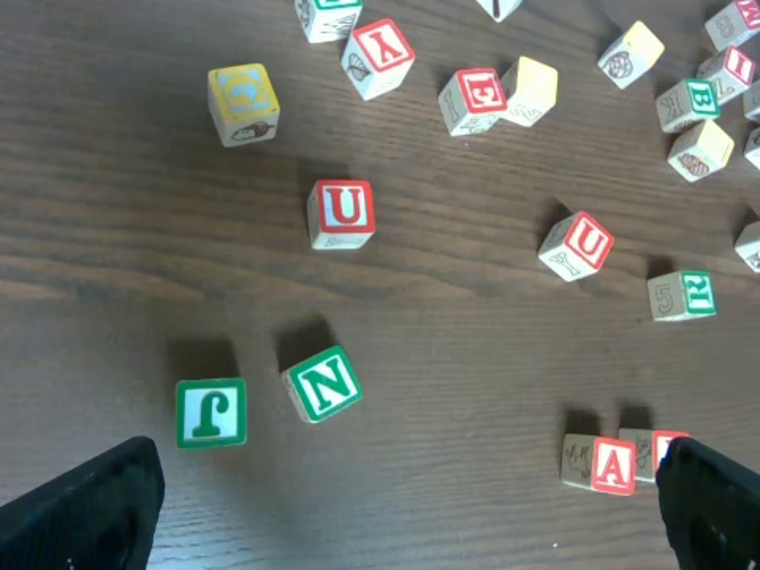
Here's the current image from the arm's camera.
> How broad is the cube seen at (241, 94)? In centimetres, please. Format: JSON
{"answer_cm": 3.5}
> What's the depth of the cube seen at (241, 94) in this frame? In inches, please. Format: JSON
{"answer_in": 10.6}
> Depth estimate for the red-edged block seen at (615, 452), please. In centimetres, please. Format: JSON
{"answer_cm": 30.0}
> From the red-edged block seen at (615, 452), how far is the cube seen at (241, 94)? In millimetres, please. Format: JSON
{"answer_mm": 290}
